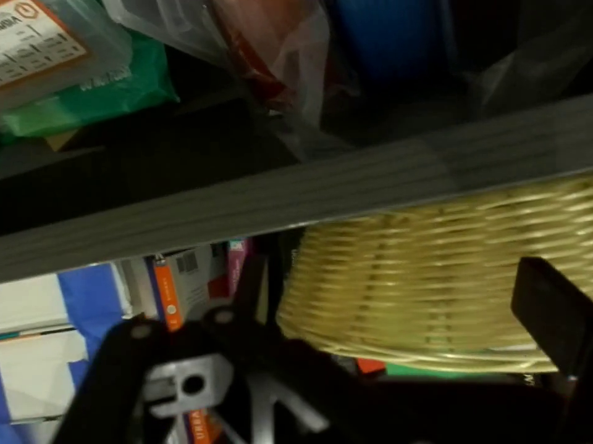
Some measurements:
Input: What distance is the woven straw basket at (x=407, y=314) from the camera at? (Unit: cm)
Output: Somewhere near 19.9 cm.
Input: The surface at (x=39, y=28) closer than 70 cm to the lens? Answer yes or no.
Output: yes
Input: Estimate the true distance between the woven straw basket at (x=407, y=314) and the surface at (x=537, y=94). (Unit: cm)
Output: They're about 18.4 cm apart.
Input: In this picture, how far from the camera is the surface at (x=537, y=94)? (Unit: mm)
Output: It's 287 mm away.
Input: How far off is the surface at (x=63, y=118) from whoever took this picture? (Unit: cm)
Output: 39.8 cm from the camera.
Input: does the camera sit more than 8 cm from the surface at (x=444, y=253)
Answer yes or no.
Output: yes
